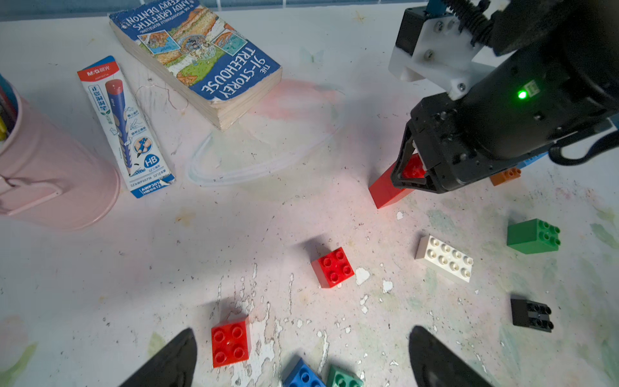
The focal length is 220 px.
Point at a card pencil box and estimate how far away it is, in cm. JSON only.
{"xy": [125, 128], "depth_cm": 27.2}
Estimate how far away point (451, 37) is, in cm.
14.1
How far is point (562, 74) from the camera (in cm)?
9.8
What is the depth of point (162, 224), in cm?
25.9
